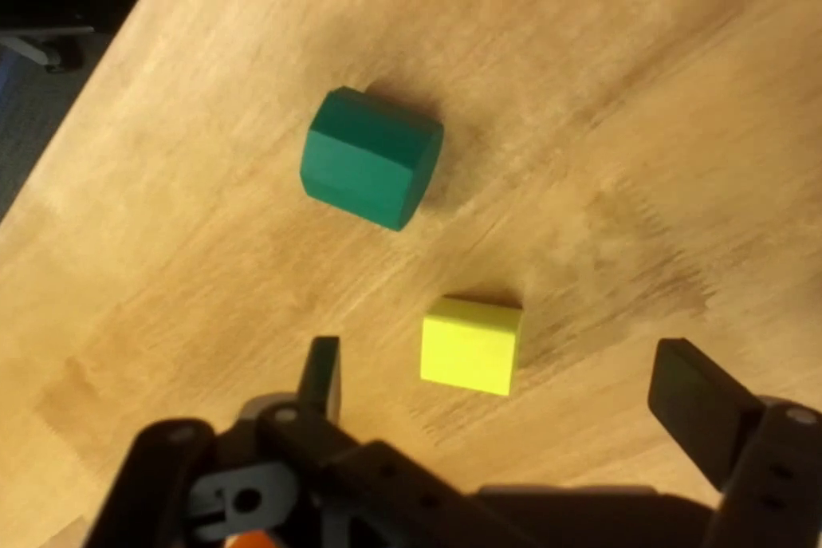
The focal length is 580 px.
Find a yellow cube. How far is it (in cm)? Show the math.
Pixel: (469, 348)
Edge pixels: (421, 333), (516, 350)
Span in pixels = √((516 − 421)² + (350 − 333)²) = 97 px
Physical span ≈ 3.5 cm
Depth = focal length × physical span ÷ span in pixels = 580 × 3.5 ÷ 97 = 20.9 cm
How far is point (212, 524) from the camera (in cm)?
10.8
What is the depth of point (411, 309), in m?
0.248
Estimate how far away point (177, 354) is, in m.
0.305
